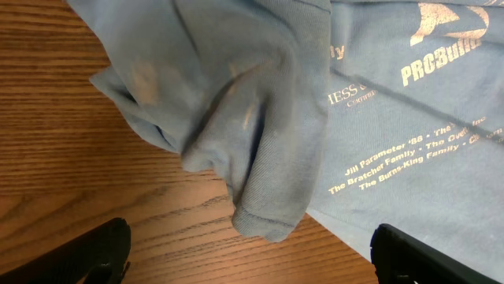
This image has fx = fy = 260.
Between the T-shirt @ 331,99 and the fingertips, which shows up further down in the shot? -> the fingertips
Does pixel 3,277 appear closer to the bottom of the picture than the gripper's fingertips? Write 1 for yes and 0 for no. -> 1
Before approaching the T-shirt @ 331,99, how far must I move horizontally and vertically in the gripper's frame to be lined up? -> 4.8 centimetres right; 2.8 centimetres up
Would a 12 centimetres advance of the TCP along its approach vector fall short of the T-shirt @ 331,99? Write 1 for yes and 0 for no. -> 0
